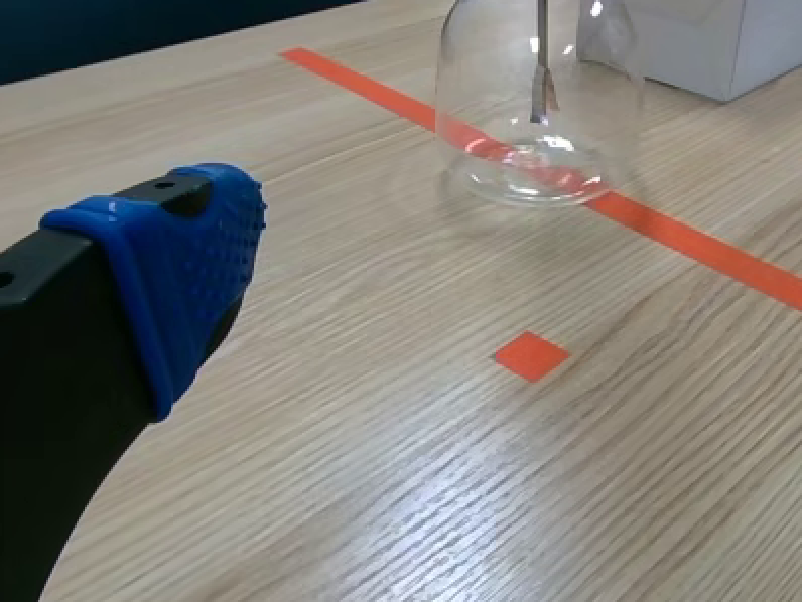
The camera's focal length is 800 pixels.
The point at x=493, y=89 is 0.060 metres above the table.
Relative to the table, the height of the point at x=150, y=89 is 0.000 metres.
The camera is 0.179 metres above the table.
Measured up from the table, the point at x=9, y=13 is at 0.016 metres.
